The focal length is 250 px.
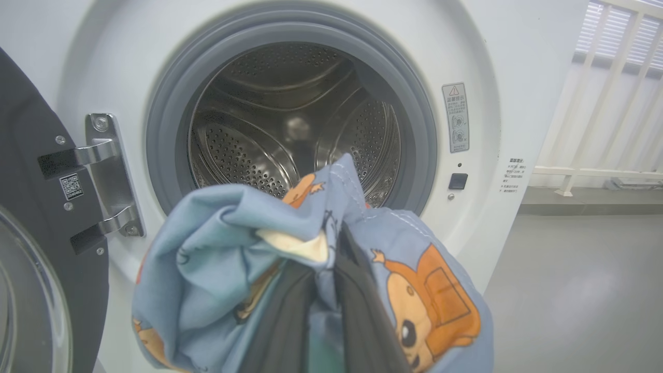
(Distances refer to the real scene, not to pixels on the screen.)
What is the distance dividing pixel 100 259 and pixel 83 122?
0.13 meters

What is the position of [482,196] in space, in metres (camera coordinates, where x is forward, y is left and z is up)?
(0.322, -0.193, 0.006)

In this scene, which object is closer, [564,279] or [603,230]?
[564,279]

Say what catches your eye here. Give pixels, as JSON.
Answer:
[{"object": "round black-rimmed glass door", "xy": [31, 217]}, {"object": "grey rubber ring", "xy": [414, 130]}]

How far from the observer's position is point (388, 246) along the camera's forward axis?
0.09m

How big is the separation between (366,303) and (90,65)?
0.31 meters

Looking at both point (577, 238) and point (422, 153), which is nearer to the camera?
point (422, 153)

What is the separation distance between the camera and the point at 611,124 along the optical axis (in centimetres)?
128.6

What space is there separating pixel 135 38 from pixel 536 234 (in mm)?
1498

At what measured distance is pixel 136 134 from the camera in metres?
0.24

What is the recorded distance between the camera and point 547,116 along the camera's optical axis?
283 millimetres

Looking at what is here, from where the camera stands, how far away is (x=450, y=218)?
344mm

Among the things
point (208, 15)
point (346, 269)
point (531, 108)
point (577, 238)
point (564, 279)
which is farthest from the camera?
point (577, 238)

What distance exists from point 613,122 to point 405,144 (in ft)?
5.80

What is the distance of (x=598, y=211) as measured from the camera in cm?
137.6

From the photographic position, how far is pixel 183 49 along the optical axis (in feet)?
0.73

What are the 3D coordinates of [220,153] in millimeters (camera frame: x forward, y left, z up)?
(368, 163, 70)

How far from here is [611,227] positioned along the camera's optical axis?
124.5 centimetres
